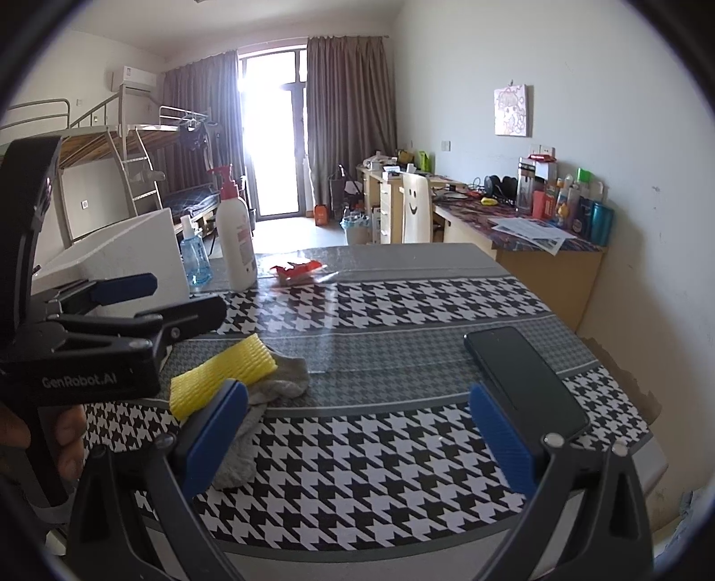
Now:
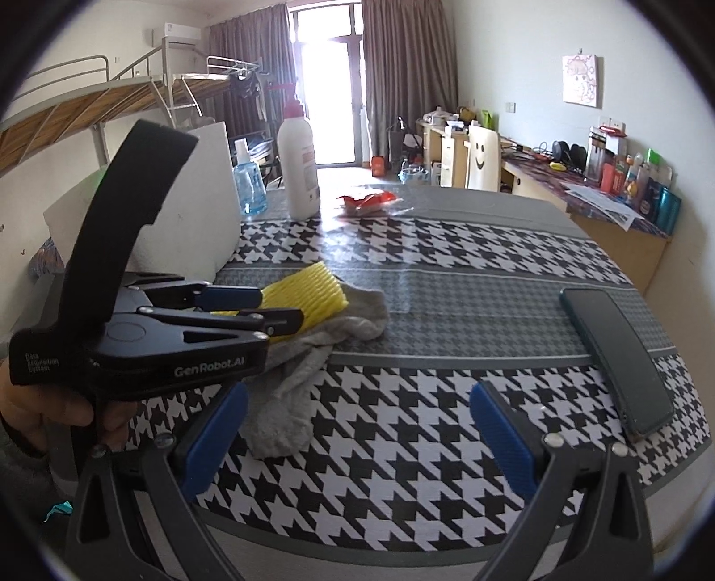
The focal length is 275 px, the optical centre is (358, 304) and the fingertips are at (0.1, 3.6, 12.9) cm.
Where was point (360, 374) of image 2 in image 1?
[288, 424]
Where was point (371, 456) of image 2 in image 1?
[299, 483]
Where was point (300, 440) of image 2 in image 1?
[246, 474]
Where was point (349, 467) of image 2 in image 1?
[284, 491]
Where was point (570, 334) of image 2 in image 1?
[473, 373]
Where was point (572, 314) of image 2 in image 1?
[474, 355]
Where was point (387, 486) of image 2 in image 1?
[313, 504]
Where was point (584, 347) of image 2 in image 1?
[485, 382]
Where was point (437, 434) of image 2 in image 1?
[348, 464]
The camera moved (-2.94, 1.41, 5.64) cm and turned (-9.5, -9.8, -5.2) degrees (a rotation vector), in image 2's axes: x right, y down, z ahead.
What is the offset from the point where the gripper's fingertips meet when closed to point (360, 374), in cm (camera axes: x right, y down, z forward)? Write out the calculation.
Same point in image 1: (288, 424)
Lens distortion: too large to triangulate
Depth by eye: about 17.4 cm
Right of the camera = (x - centre x) * depth / focal length = (360 - 358) * 17.4 / 275 = 0.1 cm
Down from the camera = (y - centre y) * depth / focal length = (374 - 304) * 17.4 / 275 = 4.4 cm
Offset = (right, down, depth) - fingertips = (0.1, 4.4, 17.4) - (0.1, 3.6, 12.9) = (0.0, 0.8, 4.5) cm
Is that point where the fingertips would close? no
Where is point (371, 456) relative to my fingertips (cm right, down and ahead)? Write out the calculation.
Same point in image 1: (299, 483)
Lens distortion: too large to triangulate
Depth by eye: about 13.2 cm
Right of the camera: about 0.7 cm
Down from the camera: about 8.2 cm
Offset = (right, down, depth) - fingertips = (0.7, 8.2, 13.2) - (0.1, 3.6, 12.9) = (0.6, 4.6, 0.3) cm
Is that point where the fingertips would close? no
